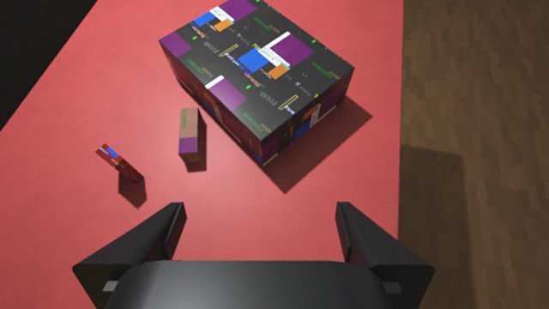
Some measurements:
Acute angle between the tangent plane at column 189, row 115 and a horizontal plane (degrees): 0°
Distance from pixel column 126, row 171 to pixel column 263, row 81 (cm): 21.2 cm
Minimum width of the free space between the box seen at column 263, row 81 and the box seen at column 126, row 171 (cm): 13.4 cm
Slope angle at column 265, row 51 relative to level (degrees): 0°
